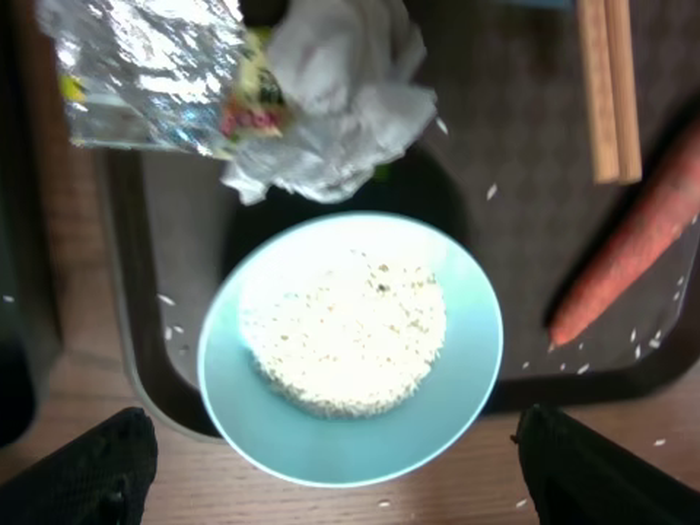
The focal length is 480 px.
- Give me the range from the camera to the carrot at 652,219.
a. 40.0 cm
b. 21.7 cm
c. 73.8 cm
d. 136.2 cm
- b. 21.7 cm
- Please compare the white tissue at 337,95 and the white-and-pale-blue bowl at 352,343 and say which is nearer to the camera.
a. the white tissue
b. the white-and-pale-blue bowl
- a. the white tissue
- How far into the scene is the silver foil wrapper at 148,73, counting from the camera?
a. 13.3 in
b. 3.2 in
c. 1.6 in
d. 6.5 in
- d. 6.5 in
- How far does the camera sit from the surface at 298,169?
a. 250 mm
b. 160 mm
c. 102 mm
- b. 160 mm
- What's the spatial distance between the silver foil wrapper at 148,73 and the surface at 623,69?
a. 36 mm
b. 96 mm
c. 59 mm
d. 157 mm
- d. 157 mm
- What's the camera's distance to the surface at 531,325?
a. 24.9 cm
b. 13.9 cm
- a. 24.9 cm
